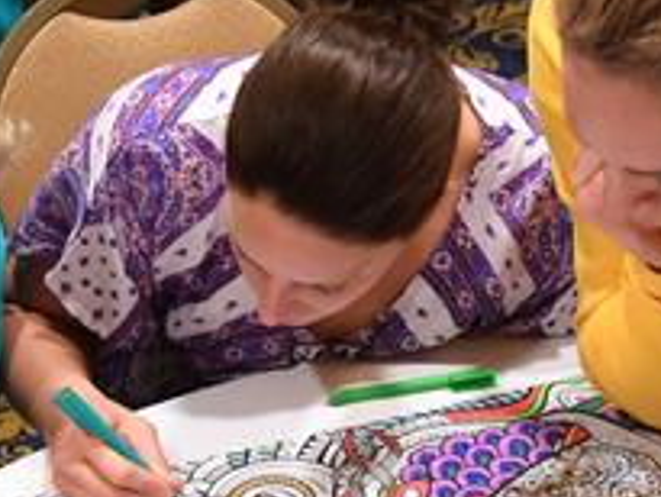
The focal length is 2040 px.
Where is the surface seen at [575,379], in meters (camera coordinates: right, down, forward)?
(0.23, 0.12, 1.92)

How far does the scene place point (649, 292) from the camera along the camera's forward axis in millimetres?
1778

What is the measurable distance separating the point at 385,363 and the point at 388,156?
0.25 m

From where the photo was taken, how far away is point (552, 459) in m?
1.79

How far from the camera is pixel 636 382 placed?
71.1 inches

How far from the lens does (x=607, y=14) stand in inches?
61.2

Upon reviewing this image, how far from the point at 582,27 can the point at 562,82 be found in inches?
5.1

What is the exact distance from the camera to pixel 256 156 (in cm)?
181

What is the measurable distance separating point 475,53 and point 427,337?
225 centimetres

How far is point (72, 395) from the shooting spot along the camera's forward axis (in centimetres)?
181

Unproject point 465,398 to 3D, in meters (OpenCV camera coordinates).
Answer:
(0.13, 0.14, 1.90)

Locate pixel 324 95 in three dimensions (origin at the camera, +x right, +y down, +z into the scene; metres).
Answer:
(0.00, -0.13, 1.79)

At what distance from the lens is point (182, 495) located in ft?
5.80

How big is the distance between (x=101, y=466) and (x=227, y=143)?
0.32 metres

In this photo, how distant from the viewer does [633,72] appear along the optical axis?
5.11ft

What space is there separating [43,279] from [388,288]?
354mm

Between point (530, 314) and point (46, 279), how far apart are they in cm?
48

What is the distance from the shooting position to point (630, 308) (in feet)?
5.87
